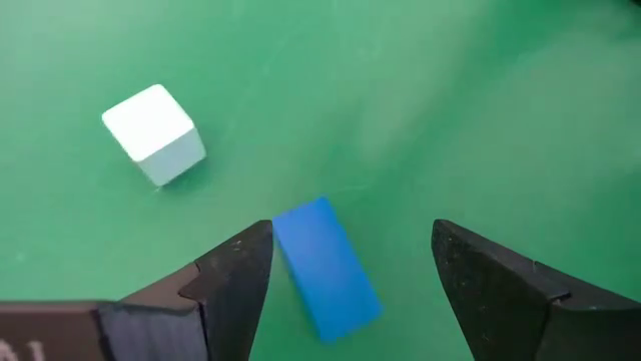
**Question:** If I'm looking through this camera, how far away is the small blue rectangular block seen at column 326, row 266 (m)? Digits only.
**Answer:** 0.147

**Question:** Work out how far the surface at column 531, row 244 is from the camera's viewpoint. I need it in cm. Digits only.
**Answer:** 17.3

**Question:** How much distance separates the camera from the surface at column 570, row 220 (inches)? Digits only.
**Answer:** 7.1

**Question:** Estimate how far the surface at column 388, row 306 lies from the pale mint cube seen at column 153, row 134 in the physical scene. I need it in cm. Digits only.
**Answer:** 13.0

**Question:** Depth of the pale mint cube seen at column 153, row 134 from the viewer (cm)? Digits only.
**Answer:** 13.6

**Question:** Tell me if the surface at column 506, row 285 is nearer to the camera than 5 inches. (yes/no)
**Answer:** yes

